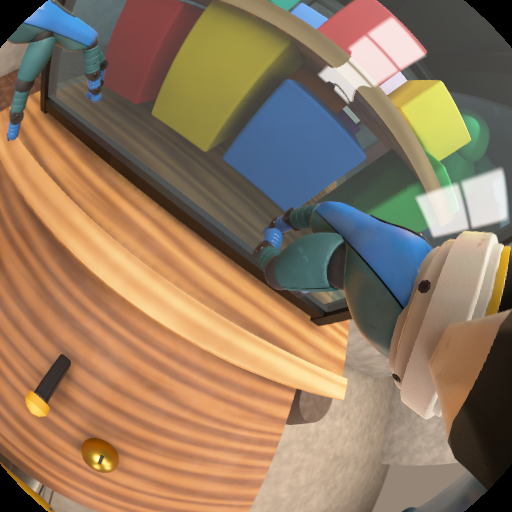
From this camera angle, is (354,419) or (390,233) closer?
(390,233)

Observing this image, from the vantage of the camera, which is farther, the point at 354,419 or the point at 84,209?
the point at 354,419

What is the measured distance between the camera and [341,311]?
38.1 cm

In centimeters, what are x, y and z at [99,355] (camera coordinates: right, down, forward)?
(-24.4, 15.5, 21.5)

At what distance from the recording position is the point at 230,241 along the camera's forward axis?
1.130 ft

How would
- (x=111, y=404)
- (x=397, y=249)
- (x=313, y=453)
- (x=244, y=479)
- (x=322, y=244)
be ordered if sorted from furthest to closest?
(x=313, y=453)
(x=244, y=479)
(x=111, y=404)
(x=322, y=244)
(x=397, y=249)

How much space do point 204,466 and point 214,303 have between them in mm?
331

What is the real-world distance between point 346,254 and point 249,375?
1.220 ft

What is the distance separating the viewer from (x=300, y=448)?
1.101 m

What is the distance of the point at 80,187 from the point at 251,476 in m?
0.664

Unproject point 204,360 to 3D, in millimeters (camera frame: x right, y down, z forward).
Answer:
(-93, 189, 317)

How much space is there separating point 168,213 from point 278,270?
29.8cm

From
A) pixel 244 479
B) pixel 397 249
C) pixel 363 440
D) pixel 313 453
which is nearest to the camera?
pixel 397 249

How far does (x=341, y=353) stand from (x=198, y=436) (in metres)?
0.411

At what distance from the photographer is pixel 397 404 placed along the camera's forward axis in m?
2.084

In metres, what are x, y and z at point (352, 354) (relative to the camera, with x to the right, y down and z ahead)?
(0.878, 0.896, 1.508)

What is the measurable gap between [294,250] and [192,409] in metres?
0.342

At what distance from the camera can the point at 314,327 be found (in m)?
0.443

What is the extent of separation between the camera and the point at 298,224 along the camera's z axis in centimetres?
15.8

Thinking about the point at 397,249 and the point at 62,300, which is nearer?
the point at 397,249

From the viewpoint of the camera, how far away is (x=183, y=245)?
1.085 ft

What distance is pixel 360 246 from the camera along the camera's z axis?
0.068 m

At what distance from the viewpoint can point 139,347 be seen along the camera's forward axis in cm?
26.1
